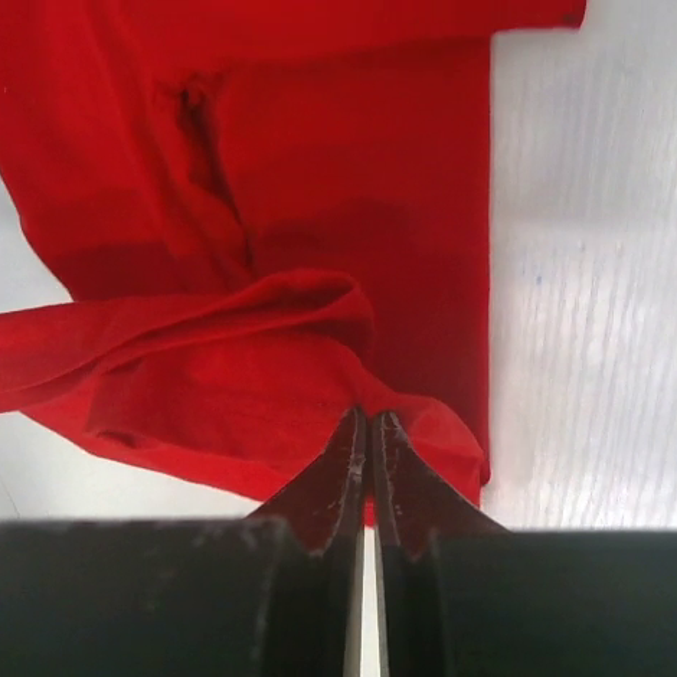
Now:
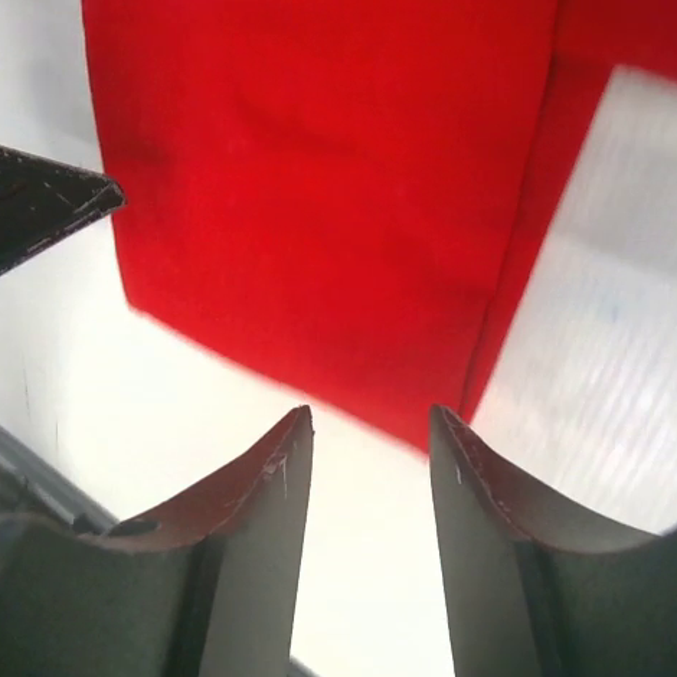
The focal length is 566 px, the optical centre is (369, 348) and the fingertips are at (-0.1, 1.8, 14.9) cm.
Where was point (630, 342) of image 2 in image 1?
[563, 297]
